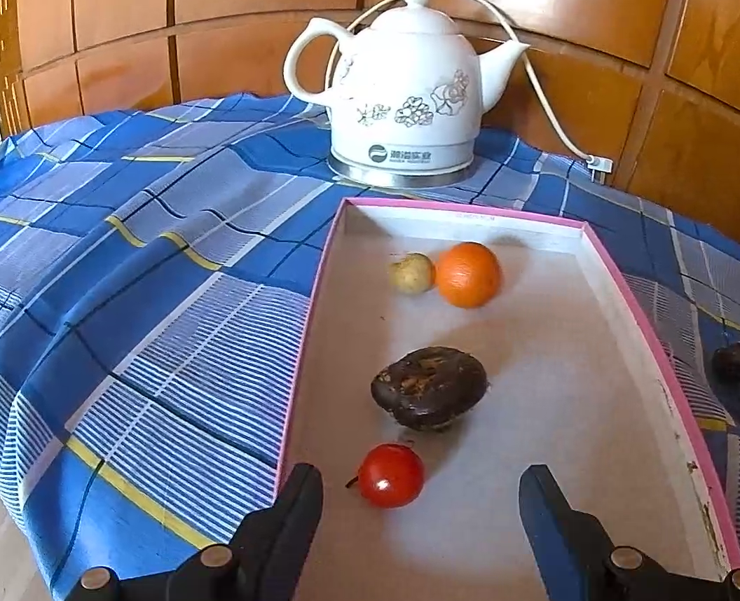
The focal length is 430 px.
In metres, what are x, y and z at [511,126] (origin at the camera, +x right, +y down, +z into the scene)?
(0.178, -0.235, 0.515)

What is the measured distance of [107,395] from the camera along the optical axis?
0.669 feet

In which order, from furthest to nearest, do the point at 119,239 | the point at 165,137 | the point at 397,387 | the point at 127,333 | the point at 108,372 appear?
the point at 165,137
the point at 119,239
the point at 127,333
the point at 108,372
the point at 397,387

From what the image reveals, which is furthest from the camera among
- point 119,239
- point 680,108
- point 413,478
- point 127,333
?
point 680,108

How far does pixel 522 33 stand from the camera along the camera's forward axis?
43.6 cm

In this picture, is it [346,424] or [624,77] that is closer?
[346,424]

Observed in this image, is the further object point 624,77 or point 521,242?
point 624,77

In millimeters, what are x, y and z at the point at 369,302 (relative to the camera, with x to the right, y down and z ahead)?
(0, 1, 262)

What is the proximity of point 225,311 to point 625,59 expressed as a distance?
1.670 ft

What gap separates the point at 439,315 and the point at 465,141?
0.22 m

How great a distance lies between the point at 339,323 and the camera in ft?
0.80

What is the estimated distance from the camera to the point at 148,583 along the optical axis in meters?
0.07

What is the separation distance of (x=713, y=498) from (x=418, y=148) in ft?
1.14

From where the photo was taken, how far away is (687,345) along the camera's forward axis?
252 millimetres

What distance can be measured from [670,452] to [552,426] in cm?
6.7

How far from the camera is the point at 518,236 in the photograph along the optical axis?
31.1cm

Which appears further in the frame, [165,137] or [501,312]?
[165,137]

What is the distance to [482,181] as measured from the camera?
0.42m

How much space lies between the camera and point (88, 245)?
295 millimetres

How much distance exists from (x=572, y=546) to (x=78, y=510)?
208 mm

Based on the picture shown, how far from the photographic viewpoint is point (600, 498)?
0.526ft

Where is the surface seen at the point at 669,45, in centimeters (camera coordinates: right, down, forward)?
(33.6, -32.3, 35.4)
